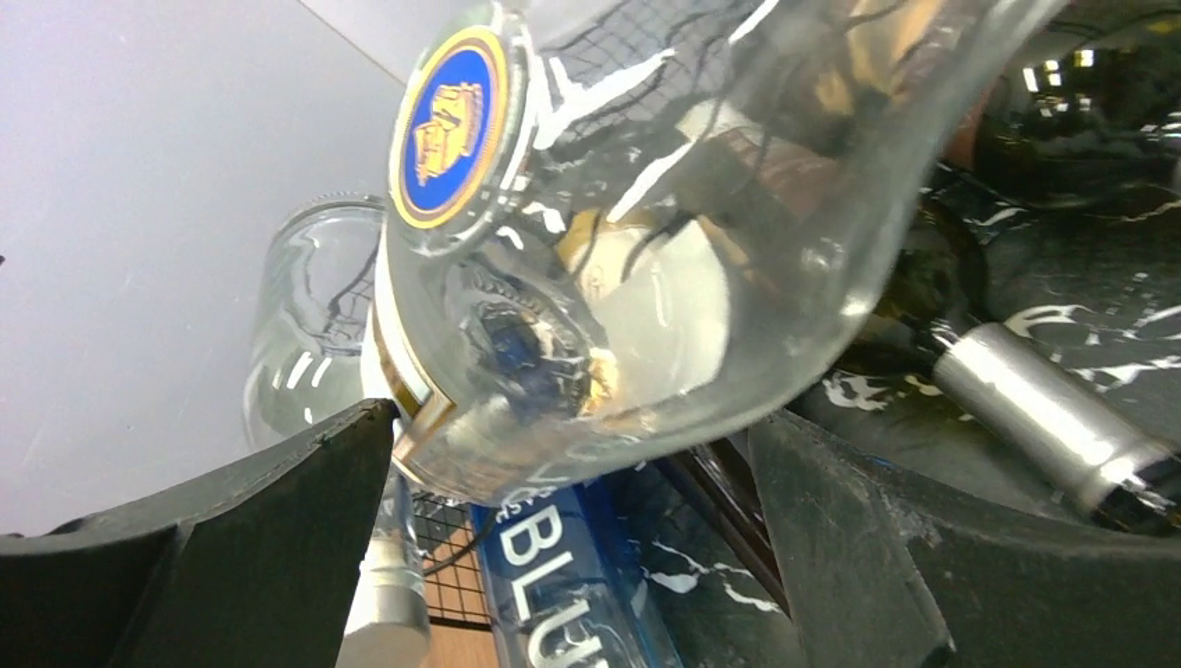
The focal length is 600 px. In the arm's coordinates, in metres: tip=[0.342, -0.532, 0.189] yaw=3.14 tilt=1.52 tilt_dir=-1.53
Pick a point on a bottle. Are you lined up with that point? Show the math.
Bottle: pixel (1068, 138)
Spot straight below the gripper: (838, 557)
Offset right in the image: about 0.132 m
Offset up in the image: about 0.101 m
Image right, in the arm's axes = (cos(yaw), sin(yaw)) = (cos(3.14), sin(3.14)) = (-1.000, 0.002)
Image up, in the arm's axes = (-sin(yaw), cos(yaw)) = (-0.002, -1.000)
Move = offset right * image right + offset up * image up = 0.132 * (-1.000, 0.002) + 0.101 * (-0.002, -1.000) = (-0.132, -0.101) m
New position = tip + move = (0.342, -0.532) + (-0.132, -0.101) = (0.210, -0.633) m
Distance to move = sqrt((-0.132)^2 + (-0.101)^2) = 0.166 m
Lined up (within 0.02 m)? 0.166 >= 0.02, so no
